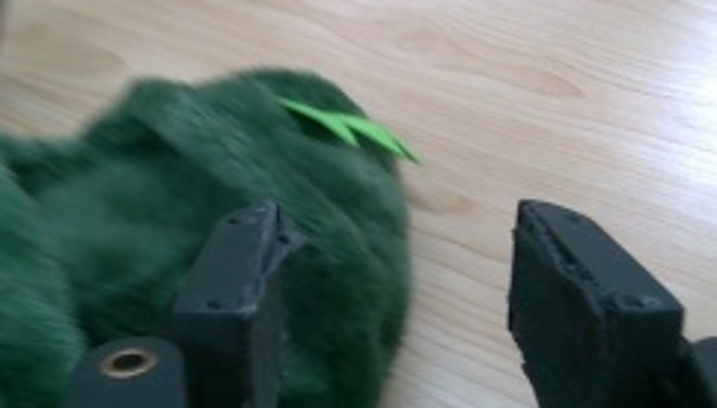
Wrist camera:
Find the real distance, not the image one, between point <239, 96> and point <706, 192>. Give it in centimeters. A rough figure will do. 13 centimeters
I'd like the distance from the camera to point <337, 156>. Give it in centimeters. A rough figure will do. 15 centimeters
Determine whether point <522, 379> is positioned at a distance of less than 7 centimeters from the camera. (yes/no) no
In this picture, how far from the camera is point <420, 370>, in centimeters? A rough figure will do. 15 centimeters
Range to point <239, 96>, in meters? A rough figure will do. 0.15 meters
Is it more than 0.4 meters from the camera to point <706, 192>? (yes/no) no
